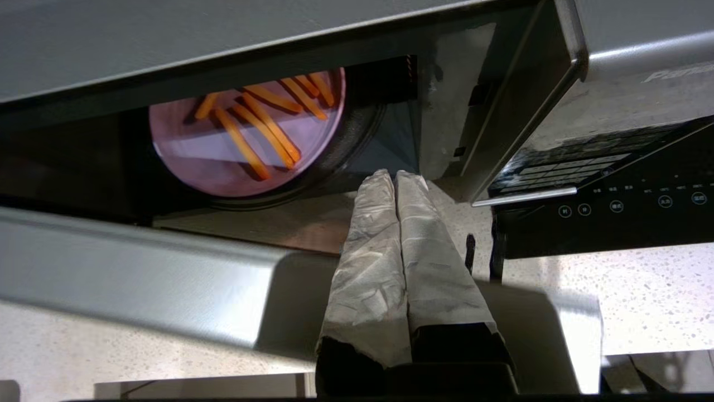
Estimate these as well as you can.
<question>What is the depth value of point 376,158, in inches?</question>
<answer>13.7 inches</answer>
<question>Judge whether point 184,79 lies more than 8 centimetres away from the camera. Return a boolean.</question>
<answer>true</answer>
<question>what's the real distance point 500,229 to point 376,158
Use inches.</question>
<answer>5.9 inches</answer>
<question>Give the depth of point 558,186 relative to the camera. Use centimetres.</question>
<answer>31.8 centimetres</answer>
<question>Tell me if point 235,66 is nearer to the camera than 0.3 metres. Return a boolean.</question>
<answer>true</answer>
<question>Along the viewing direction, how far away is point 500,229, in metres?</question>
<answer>0.378 metres</answer>
